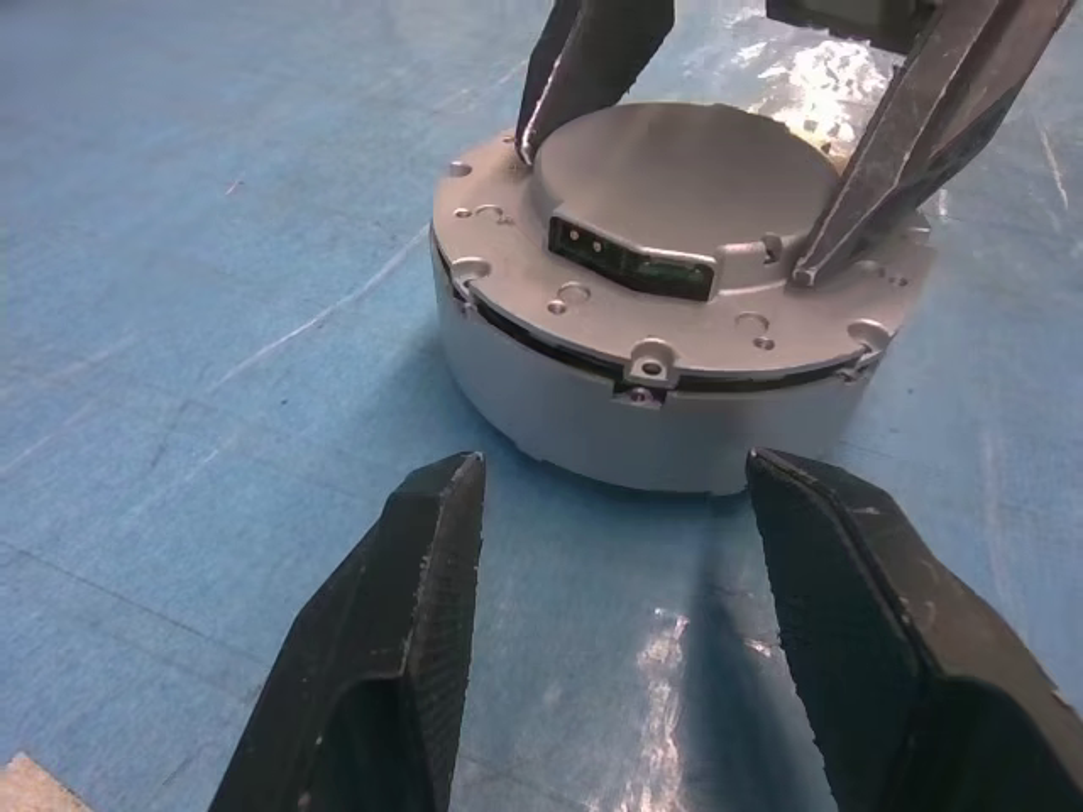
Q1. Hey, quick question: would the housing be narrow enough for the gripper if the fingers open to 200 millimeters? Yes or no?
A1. Yes.

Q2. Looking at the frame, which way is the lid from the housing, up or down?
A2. up

